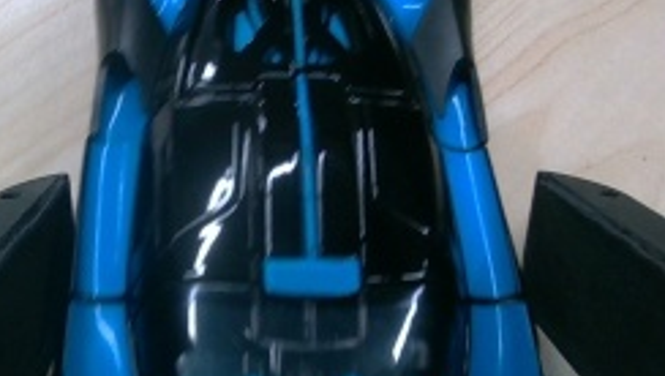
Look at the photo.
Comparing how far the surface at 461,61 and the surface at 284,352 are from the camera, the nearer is the surface at 284,352.
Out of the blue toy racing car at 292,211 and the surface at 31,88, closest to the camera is the blue toy racing car at 292,211.
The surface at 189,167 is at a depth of 3.1 inches.
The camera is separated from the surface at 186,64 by 3.4 inches.
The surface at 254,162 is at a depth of 3.1 inches.
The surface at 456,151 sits 3.5 inches from the camera.
